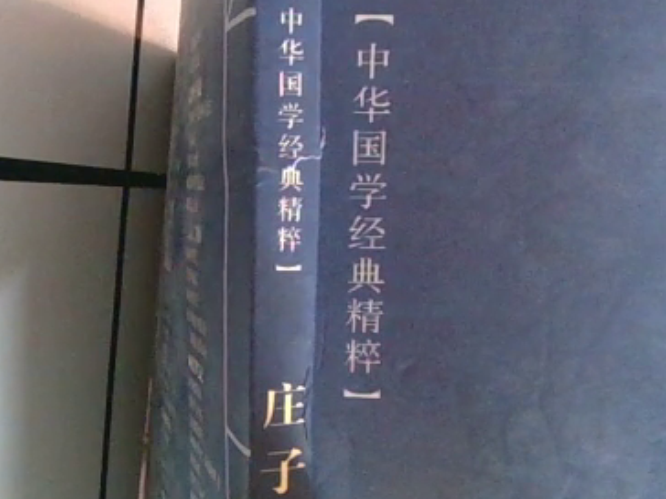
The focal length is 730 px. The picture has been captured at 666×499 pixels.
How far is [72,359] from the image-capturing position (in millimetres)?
154

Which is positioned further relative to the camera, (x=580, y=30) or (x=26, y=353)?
(x=26, y=353)

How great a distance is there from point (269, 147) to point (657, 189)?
2.16 inches

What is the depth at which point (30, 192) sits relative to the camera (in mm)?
130

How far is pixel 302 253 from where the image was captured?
0.087 m

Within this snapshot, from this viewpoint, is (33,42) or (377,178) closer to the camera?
(377,178)

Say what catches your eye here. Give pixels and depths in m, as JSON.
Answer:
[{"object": "blue book", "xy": [535, 220], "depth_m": 0.100}]

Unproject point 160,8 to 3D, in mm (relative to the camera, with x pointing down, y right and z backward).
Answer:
(-60, -43, -182)

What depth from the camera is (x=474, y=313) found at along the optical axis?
0.098 m

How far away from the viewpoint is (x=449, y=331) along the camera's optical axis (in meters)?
0.097

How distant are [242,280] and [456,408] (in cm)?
3.4

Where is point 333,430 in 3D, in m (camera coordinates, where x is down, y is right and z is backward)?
(0.024, 0.000, -0.093)

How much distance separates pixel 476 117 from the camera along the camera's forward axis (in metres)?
0.100

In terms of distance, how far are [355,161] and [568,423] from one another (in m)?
0.045

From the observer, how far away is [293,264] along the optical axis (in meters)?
0.086

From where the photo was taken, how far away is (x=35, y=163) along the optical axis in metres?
0.130
